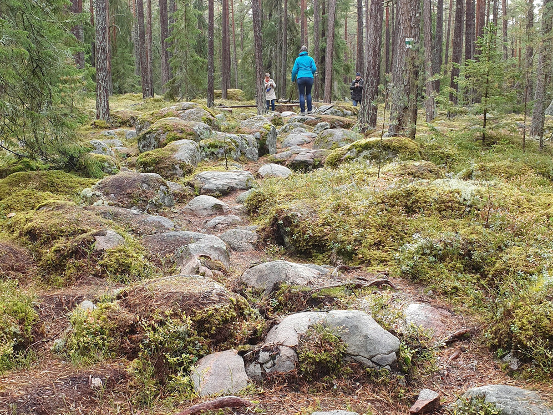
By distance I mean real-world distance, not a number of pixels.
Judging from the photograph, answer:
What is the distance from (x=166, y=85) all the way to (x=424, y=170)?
18792 mm

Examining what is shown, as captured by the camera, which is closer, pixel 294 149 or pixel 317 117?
pixel 294 149

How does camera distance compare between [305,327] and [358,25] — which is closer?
[305,327]

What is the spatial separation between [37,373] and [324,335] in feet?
6.56

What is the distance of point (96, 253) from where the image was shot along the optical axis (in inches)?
171

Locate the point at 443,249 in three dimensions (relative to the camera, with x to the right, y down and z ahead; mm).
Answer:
(1772, 449, 4175)

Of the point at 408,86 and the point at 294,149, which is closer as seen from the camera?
the point at 408,86

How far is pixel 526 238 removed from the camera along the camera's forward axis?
400cm

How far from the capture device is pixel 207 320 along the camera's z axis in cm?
310

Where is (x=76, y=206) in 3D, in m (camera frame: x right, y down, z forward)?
(-2.74, -0.02, 5.48)

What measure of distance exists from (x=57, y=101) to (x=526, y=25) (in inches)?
441

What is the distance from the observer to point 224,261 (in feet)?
15.0

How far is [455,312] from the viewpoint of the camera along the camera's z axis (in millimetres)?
3498

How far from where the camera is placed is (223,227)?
633cm

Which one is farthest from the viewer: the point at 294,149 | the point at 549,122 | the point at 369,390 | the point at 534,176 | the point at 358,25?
the point at 358,25

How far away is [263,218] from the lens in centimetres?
630

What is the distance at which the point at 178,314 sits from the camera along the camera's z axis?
10.1 feet

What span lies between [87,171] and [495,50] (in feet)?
26.6

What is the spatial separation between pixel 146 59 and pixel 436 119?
1600 cm

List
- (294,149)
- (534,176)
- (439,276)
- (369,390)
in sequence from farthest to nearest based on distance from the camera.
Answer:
1. (294,149)
2. (534,176)
3. (439,276)
4. (369,390)

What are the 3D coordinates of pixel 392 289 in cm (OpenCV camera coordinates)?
(114, 80, 387)

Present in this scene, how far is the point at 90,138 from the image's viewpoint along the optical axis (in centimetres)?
1190

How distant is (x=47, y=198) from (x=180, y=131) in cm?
531
